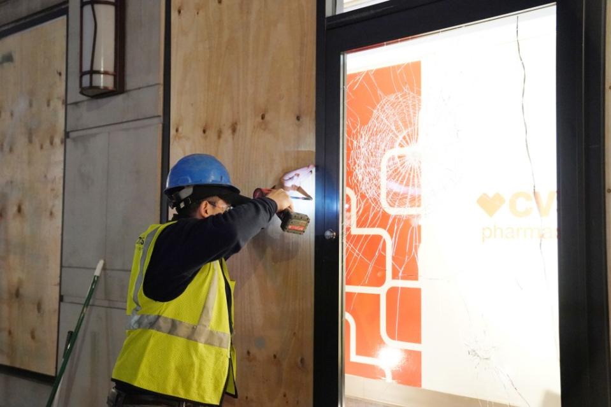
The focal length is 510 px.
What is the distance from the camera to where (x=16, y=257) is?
376 centimetres

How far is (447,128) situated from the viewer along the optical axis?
6.95 feet

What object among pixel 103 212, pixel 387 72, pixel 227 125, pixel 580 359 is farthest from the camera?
pixel 103 212

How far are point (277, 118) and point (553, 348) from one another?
1.56 metres

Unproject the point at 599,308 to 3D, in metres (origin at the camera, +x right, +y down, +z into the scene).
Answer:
(1.02, 0.36, 1.76)

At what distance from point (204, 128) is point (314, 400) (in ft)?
4.95

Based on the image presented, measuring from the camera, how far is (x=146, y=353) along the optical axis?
1964 millimetres

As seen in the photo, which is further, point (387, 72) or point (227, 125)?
point (227, 125)

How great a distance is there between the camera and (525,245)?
6.40ft

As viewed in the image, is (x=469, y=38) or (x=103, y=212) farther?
(x=103, y=212)

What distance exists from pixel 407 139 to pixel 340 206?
429 millimetres

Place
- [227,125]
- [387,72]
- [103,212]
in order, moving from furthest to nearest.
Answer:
[103,212]
[227,125]
[387,72]

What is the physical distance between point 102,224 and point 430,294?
2123 mm

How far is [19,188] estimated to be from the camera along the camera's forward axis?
12.4 ft

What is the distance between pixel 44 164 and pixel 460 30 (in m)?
2.93

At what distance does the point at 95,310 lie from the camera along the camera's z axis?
10.5 ft

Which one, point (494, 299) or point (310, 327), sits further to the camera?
point (310, 327)

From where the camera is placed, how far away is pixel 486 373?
2.00 metres

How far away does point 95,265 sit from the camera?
324 cm

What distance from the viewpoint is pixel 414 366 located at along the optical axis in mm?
2164

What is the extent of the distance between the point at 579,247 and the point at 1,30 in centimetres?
424

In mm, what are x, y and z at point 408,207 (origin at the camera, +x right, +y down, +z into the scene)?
(442, 16, 2203)

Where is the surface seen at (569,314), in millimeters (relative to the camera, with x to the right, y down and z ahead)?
(938, 393, 1812)
